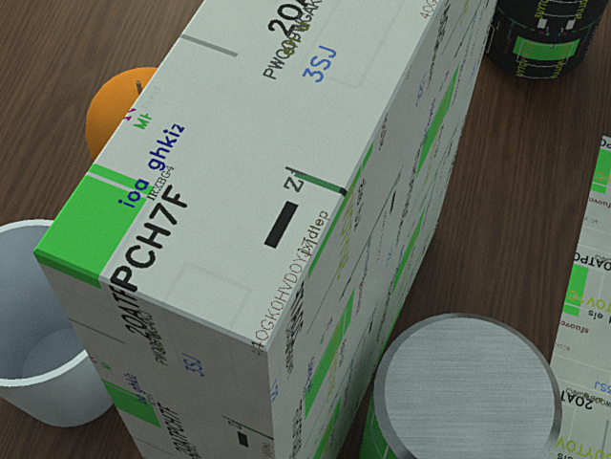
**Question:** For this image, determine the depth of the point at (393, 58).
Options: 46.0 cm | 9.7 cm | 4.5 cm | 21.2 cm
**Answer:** 21.2 cm

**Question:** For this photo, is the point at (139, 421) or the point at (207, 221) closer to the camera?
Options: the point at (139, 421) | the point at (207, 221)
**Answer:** the point at (207, 221)

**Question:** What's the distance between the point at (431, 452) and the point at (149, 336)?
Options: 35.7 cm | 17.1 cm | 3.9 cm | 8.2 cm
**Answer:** 17.1 cm

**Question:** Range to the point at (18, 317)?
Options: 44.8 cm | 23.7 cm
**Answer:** 44.8 cm

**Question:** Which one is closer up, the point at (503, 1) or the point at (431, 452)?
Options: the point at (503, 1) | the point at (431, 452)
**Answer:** the point at (431, 452)

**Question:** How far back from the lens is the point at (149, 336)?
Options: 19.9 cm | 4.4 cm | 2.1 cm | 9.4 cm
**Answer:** 19.9 cm

